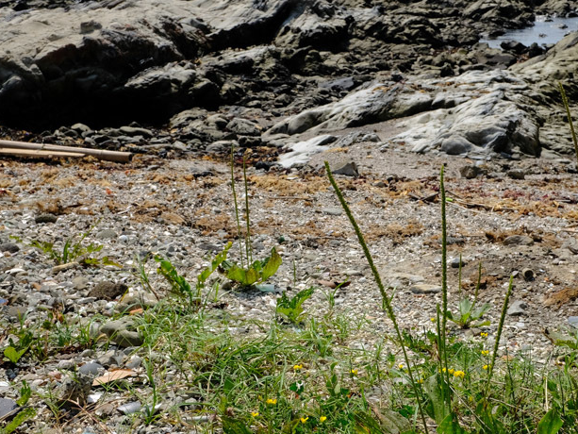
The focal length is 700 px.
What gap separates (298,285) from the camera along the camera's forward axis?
5.29 metres

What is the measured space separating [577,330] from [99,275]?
3429 millimetres

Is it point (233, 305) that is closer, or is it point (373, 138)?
point (233, 305)

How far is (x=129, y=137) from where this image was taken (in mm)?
14694

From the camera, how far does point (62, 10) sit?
63.5ft

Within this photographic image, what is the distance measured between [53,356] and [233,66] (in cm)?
1551

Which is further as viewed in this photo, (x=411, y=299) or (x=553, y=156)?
(x=553, y=156)

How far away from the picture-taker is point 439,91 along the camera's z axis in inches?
583

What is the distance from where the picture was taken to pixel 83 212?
7.27 metres

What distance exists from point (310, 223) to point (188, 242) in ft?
4.37

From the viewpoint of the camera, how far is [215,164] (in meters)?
11.8

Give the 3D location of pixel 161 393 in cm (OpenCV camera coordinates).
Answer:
(-65, 90, 372)

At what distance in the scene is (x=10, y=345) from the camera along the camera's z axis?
4097mm

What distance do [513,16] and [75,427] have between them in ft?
121

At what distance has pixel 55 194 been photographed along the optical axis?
8.12 meters

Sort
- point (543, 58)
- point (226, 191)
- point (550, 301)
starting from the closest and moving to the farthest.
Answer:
point (550, 301), point (226, 191), point (543, 58)

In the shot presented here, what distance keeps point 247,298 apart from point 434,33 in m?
24.3

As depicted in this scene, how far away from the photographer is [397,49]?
24.1 meters

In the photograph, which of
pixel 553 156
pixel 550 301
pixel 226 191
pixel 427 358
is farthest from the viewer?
pixel 553 156

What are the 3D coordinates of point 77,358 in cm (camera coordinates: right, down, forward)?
(-119, 80, 413)

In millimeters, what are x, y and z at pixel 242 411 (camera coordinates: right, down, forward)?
(-214, 920, 3414)

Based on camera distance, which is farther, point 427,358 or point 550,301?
point 550,301

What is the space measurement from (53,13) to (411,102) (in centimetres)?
1017
